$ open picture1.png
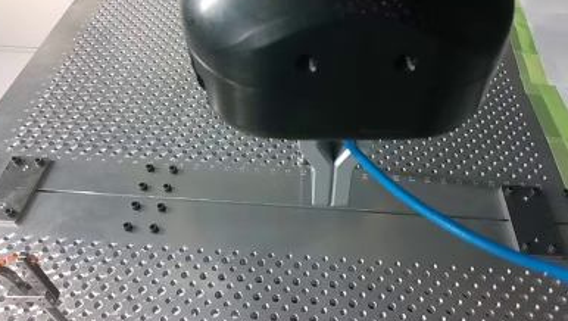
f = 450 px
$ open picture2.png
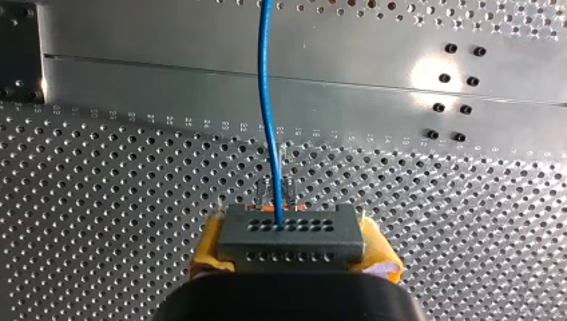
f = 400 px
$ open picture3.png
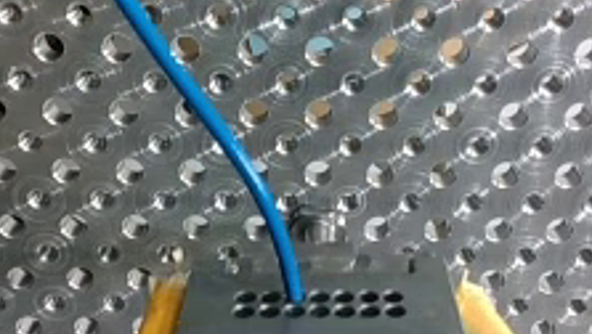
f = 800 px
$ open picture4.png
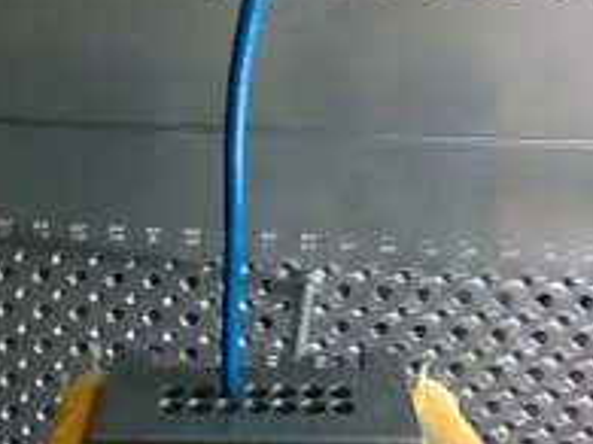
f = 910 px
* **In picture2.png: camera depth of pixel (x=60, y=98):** 43 cm
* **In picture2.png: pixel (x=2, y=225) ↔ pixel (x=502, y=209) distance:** 58 cm
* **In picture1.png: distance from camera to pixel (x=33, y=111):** 66 cm
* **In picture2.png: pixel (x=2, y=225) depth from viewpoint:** 47 cm
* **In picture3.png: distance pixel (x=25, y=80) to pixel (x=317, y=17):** 9 cm
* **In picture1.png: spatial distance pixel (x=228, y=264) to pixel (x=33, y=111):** 39 cm
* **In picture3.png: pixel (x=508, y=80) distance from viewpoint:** 24 cm
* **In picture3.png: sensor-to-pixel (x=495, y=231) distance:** 27 cm
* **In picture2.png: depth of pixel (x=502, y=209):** 47 cm
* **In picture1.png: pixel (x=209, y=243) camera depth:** 51 cm
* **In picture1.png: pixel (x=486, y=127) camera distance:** 63 cm
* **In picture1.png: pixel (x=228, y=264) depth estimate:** 49 cm
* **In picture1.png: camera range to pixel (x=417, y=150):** 60 cm
